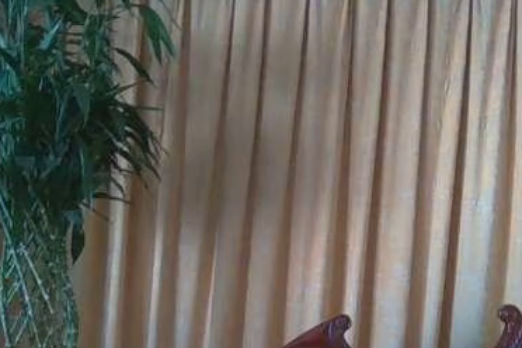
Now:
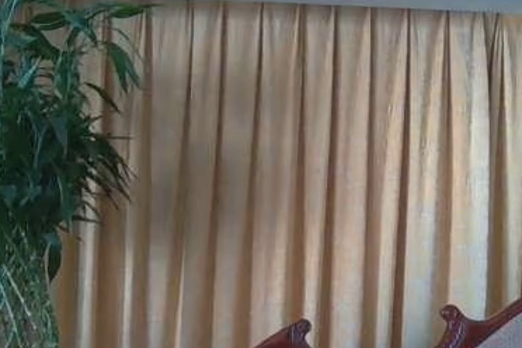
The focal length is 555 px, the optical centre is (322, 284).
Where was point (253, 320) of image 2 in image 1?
[288, 314]
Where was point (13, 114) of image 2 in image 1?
[34, 79]
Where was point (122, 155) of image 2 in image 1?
[154, 130]
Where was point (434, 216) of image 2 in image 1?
[492, 206]
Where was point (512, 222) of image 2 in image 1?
out of view
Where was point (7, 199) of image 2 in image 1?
[26, 172]
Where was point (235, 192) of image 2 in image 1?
[273, 174]
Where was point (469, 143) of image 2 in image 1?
out of view
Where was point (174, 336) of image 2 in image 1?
[204, 326]
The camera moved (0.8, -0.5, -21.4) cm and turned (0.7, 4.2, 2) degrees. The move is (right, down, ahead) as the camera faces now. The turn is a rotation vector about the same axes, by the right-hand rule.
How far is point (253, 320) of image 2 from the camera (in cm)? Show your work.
In image 1: (288, 314)
Lens distortion: small
With the camera's turn undone = (288, 314) rotated by (-0.7, -4.2, -2) degrees = (248, 323)
Disparity in x = 248 - 253 = -5 px, too small to triangulate
Estimated depth ≈ 264.9 cm
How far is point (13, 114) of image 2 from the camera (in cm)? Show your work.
In image 1: (34, 79)
Lens distortion: small
With the camera's turn undone = (34, 79) rotated by (-0.7, -4.2, -2) degrees = (-26, 89)
Disparity in x = -26 - 13 = -39 px
Pixels from centre = -26 - 322 = -348 px
Depth = (focal length × move right - pixels from centre × move ahead) / disparity = (555 × 0.8 - (-348) × (-21.4)) / (-39) = (444 - 7447.2) / (-39) = -7003.2 / (-39) = 179.6 cm
